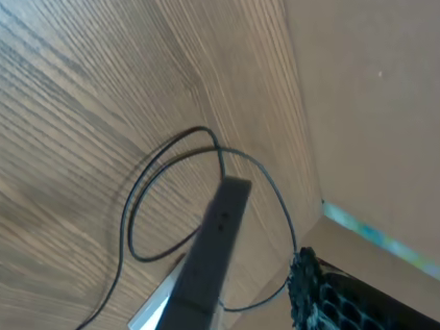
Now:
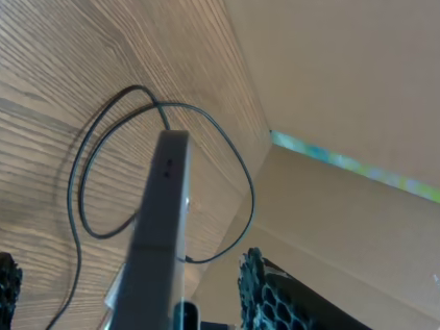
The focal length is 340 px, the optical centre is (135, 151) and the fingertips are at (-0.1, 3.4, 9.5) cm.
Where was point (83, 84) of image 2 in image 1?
[159, 117]
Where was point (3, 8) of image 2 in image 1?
[114, 42]
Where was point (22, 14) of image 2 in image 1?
[126, 49]
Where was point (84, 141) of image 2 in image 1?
[149, 166]
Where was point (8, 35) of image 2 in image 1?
[112, 64]
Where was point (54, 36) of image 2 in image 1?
[146, 72]
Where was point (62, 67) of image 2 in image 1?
[146, 98]
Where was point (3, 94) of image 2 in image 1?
[95, 110]
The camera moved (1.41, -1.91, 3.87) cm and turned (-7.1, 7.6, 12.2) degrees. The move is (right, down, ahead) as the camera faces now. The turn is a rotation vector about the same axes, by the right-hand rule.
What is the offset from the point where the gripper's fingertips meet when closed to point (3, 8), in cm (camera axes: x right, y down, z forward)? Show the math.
Same point in image 1: (114, 42)
Lens distortion: small
Corrected for the turn = (114, 42) rotated by (7.1, -7.6, -12.2) degrees = (37, 3)
Shift in x = 37 − 3 = 34 px
Pixels from centre = 37 − 135 = -98 px
Depth = (focal length × move right − pixels from centre × move ahead) ÷ shift = (340 × 1.41 − (-98) × 3.87) ÷ 34 = (479.4 − (-379.26)) ÷ 34 = 858.66 ÷ 34 = 25.3 cm
Right of the camera ≈ -9.9 cm
Down from the camera ≈ -10.7 cm
Offset = (right, down, depth) − fingertips = (-9.9, -10.7, 25.3) − (-0.1, 3.4, 9.5) = (-9.8, -14.1, 15.8) cm
Between the fingers? no
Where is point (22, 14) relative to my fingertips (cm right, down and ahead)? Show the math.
Same point in image 1: (126, 49)
Lens distortion: small
Corrected for the turn = (126, 49) rotated by (7.1, -7.6, -12.2) degrees = (52, 9)
Shift in x = 52 − 22 = 30 px
Pixels from centre = 52 − 135 = -83 px
Depth = (focal length × move right − pixels from centre × move ahead) ÷ shift = (340 × 1.41 − (-83) × 3.87) ÷ 30 = (479.4 − (-321.21)) ÷ 30 = 800.61 ÷ 30 = 26.7 cm
Right of the camera ≈ -9.0 cm
Down from the camera ≈ -10.9 cm
Offset = (right, down, depth) − fingertips = (-9.0, -10.9, 26.7) − (-0.1, 3.4, 9.5) = (-8.9, -14.3, 17.2) cm
Between the fingers? no
